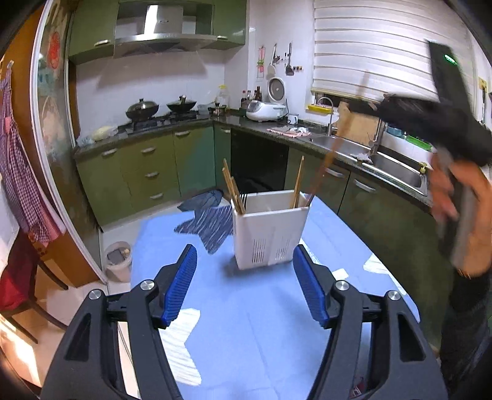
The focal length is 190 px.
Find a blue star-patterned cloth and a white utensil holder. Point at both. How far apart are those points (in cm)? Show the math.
Blue star-patterned cloth: at (212, 224), depth ≈ 53.6 cm
White utensil holder: at (267, 234), depth ≈ 35.1 cm
Difference across the image ≈ 13.4 cm
Depth difference = 53.6 - 35.1 = 18.5 cm
Distance = sqrt(difference across the image^2 + depth difference^2) = sqrt(13.4^2 + 18.5^2) = 22.8 cm
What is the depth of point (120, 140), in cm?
120.0
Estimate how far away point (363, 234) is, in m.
0.833
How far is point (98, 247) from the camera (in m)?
1.173
